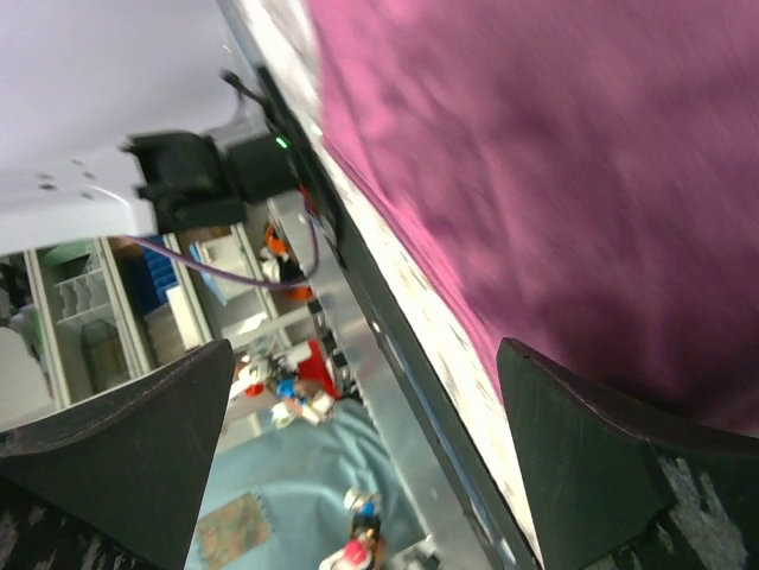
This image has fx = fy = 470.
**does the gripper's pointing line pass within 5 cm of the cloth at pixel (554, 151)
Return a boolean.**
False

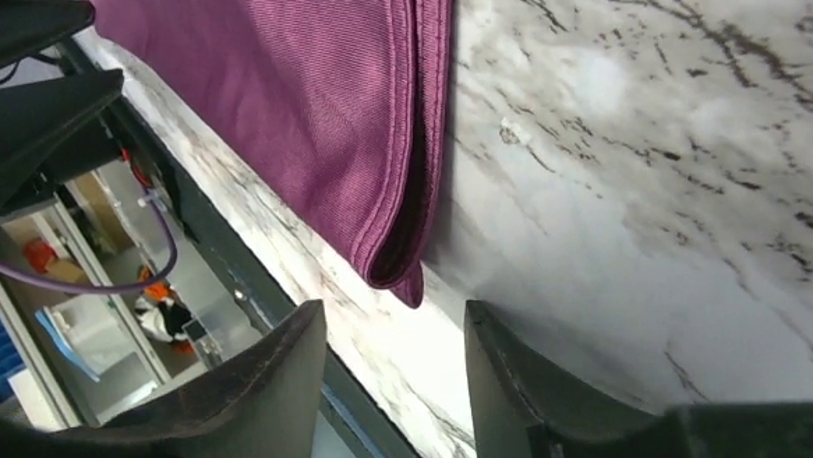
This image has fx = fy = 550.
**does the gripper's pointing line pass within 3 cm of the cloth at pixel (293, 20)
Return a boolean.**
False

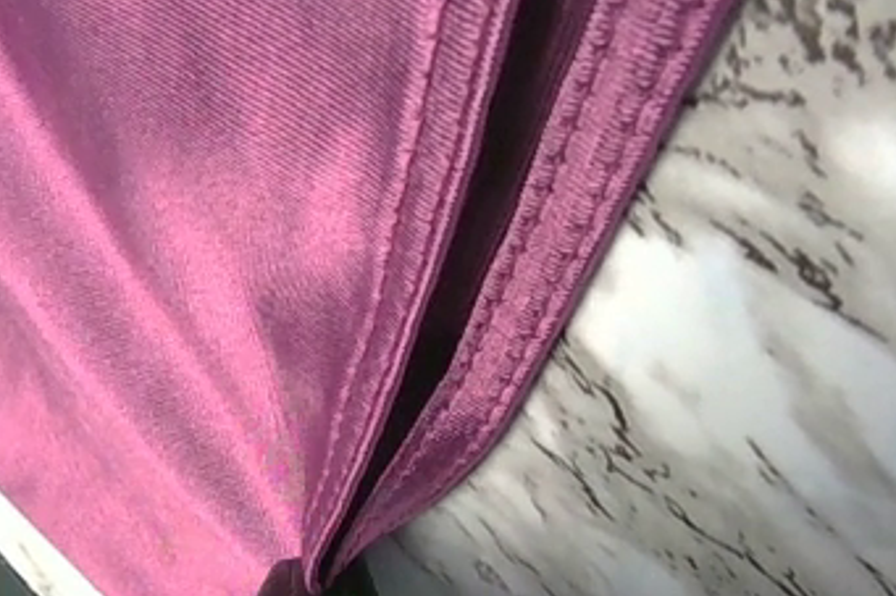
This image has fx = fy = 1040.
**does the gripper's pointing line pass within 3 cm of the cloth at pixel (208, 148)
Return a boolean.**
False

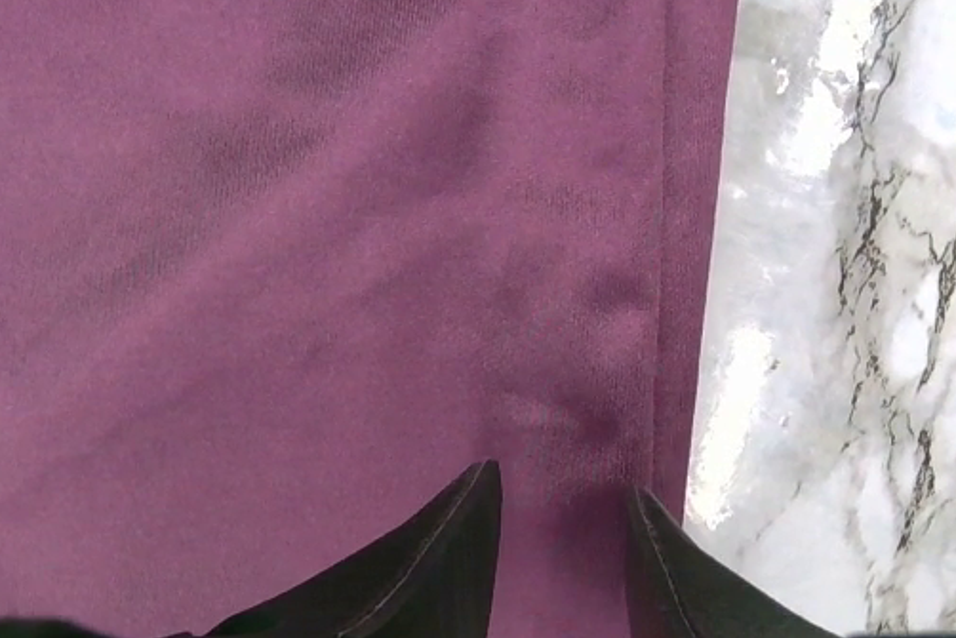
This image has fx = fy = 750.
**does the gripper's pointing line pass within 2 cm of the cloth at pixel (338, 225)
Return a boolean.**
False

